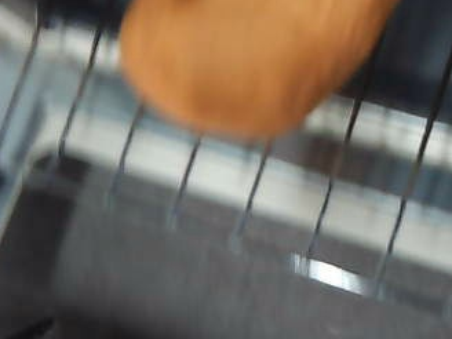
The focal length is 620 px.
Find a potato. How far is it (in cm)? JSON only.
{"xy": [250, 25], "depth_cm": 13.9}
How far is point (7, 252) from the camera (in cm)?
29.7
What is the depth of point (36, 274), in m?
0.29
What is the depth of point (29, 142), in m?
0.30
